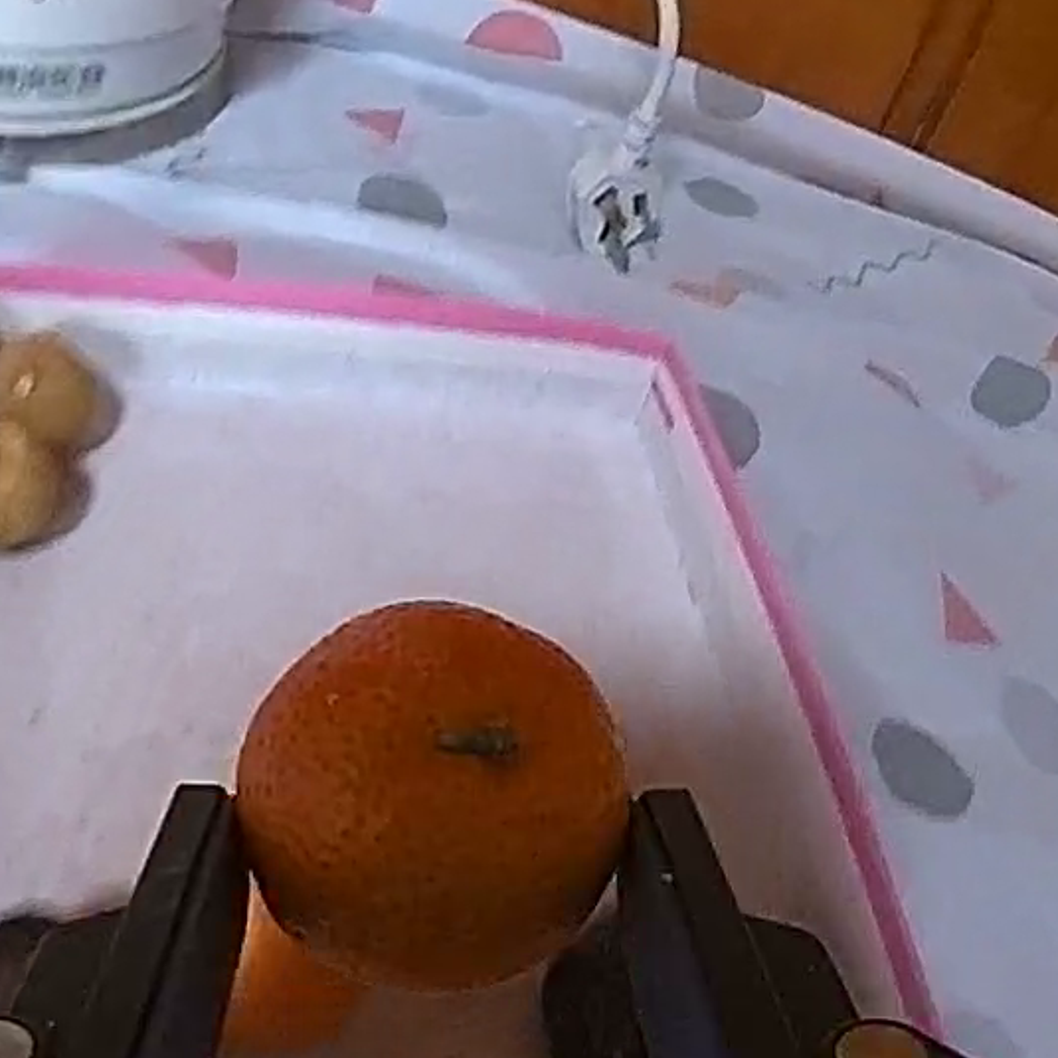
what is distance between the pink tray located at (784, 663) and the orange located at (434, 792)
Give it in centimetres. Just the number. 16.8
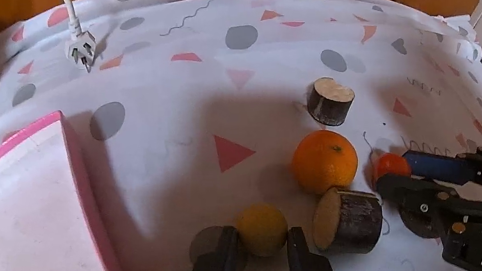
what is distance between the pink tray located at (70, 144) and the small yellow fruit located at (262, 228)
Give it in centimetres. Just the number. 11.5
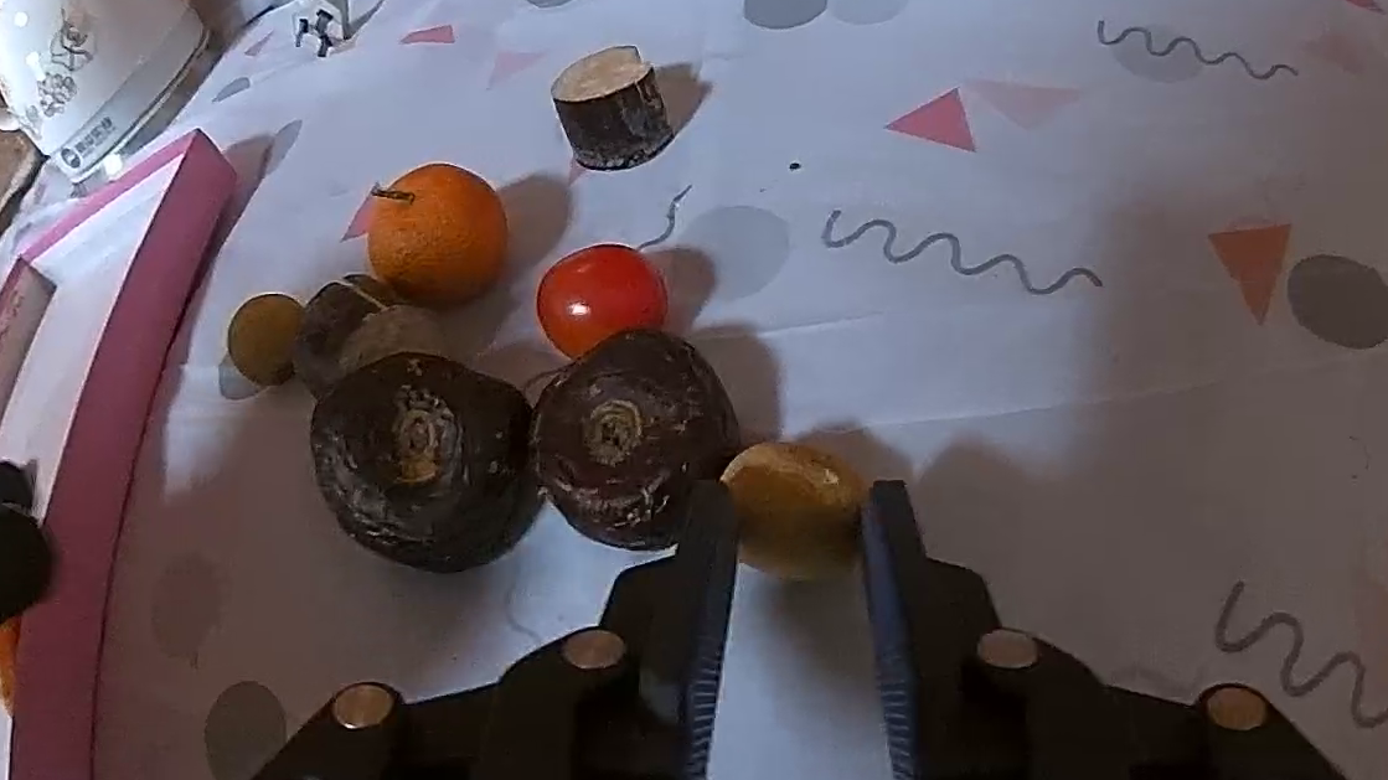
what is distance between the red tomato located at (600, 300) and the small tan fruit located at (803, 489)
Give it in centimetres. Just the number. 6.6
